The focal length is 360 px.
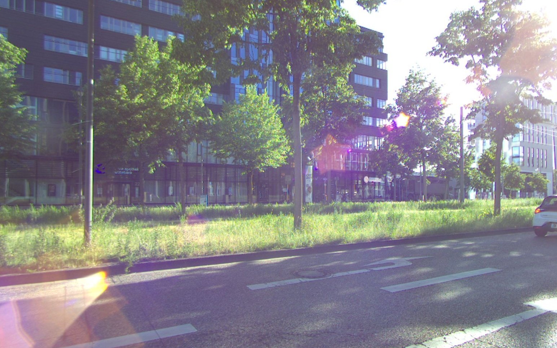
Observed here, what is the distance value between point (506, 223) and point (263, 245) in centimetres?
1017

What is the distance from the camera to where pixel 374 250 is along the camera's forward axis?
28.9ft

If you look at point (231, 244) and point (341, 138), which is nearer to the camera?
point (231, 244)

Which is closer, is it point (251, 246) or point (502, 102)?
point (251, 246)

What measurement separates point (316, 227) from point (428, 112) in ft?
69.9

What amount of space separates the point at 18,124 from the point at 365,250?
1059 inches

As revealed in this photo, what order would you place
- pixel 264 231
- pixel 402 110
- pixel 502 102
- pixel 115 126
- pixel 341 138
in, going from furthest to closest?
pixel 402 110, pixel 115 126, pixel 341 138, pixel 502 102, pixel 264 231

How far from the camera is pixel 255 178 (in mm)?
49453

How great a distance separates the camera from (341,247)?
866 centimetres

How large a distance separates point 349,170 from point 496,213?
44.1 m

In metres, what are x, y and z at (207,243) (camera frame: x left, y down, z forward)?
(1.60, 1.52, 8.03)

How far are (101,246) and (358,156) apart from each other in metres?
55.9

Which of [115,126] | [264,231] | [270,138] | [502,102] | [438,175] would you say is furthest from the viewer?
[438,175]

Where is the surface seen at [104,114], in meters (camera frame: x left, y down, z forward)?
(13.14, -4.35, 27.08)

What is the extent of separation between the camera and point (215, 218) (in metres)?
17.1

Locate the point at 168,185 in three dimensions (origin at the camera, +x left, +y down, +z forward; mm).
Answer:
(13484, 1342, 43803)

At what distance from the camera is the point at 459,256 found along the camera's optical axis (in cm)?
796

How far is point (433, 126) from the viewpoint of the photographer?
1112 inches

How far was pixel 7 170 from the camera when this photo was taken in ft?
117

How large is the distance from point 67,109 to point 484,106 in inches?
1550

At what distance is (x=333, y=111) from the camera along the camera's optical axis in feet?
74.4

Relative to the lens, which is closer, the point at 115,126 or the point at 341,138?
the point at 341,138

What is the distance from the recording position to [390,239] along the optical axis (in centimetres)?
971
